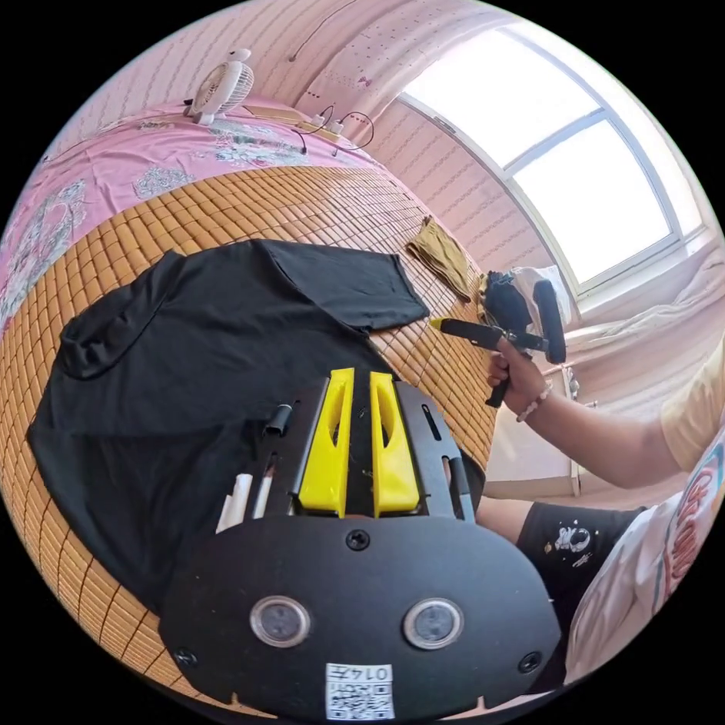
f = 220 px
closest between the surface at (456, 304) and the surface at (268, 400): the surface at (268, 400)
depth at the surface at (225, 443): 18 cm
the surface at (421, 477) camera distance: 7 cm
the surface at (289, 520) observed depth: 5 cm
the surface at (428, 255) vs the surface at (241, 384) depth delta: 32 cm
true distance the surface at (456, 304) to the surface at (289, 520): 60 cm
